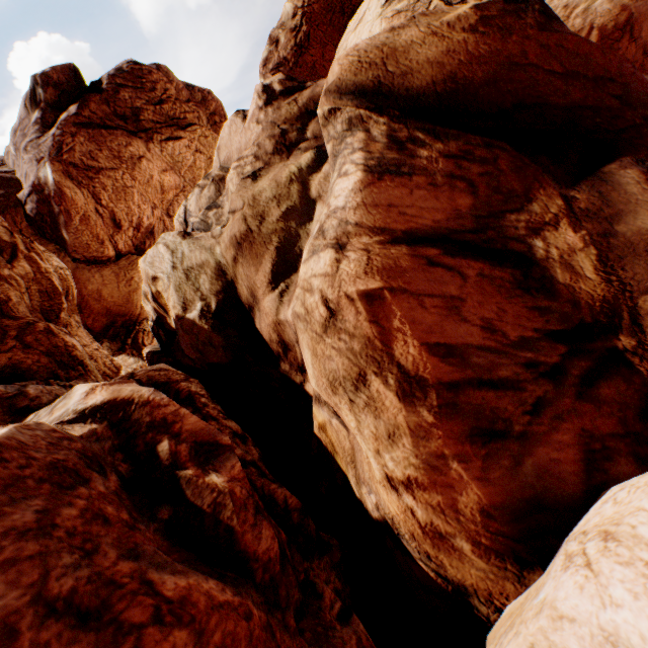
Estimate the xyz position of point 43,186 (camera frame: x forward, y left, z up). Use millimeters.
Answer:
(21656, 18780, 9170)

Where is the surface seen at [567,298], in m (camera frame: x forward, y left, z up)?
(4.98, -3.75, 0.40)

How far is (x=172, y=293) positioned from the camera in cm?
898

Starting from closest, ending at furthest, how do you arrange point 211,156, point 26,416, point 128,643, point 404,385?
point 128,643
point 404,385
point 26,416
point 211,156

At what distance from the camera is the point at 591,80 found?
580 cm

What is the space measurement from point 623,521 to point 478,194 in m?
4.86

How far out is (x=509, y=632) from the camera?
3156mm

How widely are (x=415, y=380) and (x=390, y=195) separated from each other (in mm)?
3052

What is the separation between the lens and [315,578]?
5.04 m

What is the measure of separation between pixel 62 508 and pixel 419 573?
4604 mm

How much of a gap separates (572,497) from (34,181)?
102 feet

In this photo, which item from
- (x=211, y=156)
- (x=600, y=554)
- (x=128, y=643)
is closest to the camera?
(x=128, y=643)

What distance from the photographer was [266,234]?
7.27 meters

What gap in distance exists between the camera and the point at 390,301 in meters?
4.03

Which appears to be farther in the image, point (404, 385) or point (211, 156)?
point (211, 156)

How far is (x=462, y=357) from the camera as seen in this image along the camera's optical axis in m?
4.13

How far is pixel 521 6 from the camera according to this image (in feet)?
18.9

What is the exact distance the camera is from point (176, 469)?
4.26 metres

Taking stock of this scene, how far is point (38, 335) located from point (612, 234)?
38.9 ft

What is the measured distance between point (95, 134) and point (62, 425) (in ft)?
90.6

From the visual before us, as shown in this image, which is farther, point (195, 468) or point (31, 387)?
point (31, 387)

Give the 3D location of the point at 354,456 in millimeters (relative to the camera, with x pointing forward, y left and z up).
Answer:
(5656, -539, -2307)

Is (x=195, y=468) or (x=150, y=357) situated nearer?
(x=195, y=468)
